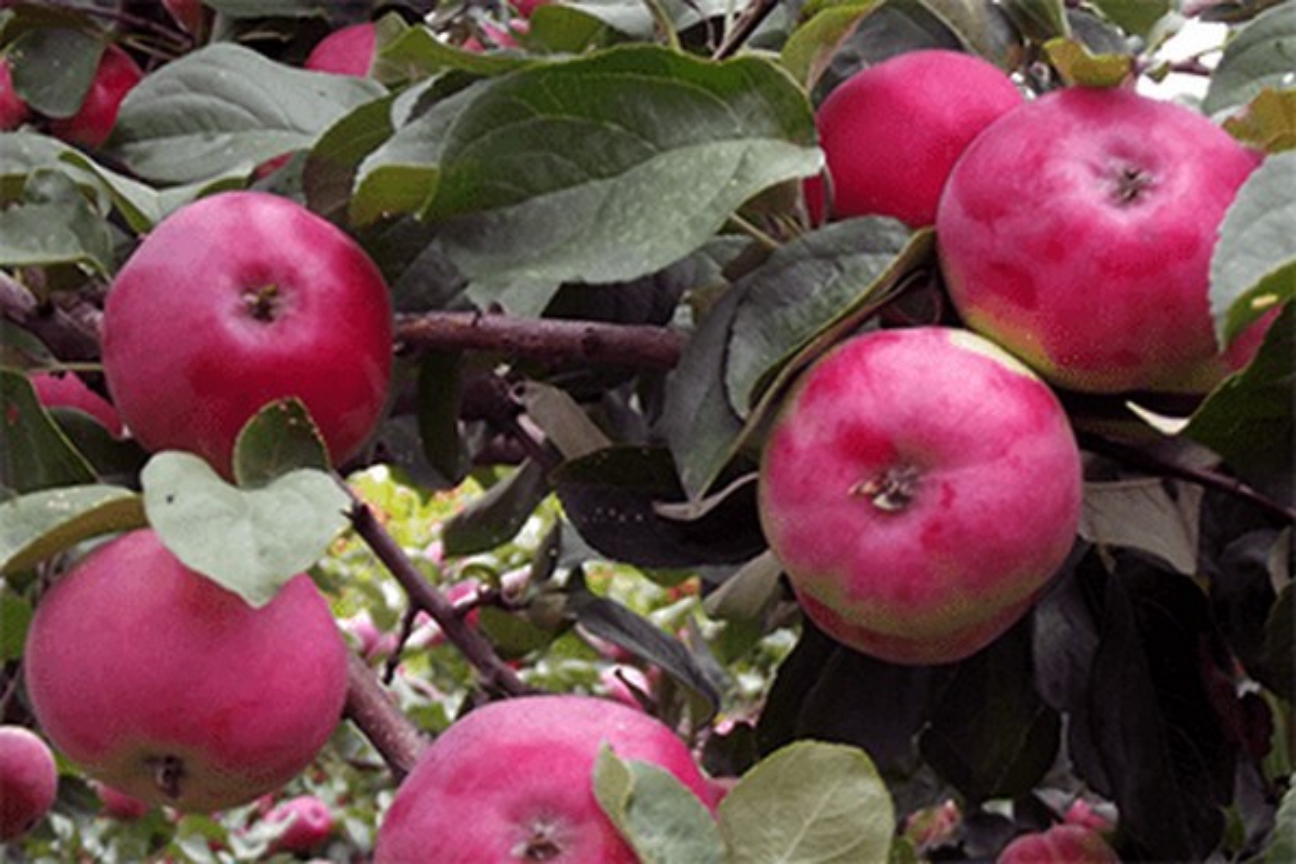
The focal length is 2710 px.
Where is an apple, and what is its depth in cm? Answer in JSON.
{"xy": [919, 491], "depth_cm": 56.8}
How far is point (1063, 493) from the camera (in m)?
0.574
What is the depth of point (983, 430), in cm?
56.4
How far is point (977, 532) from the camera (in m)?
0.565
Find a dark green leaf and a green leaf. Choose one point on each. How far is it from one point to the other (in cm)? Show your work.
Dark green leaf: at (227, 113), depth ≈ 69.9 cm
Green leaf: at (610, 167), depth ≈ 59.6 cm
Offset across the image ≈ 10.3 cm
Depth offset = 69.9 - 59.6 = 10.3 cm
Total distance = √(offset across the image² + depth offset²) = √(10.3² + 10.3²) = 14.6 cm
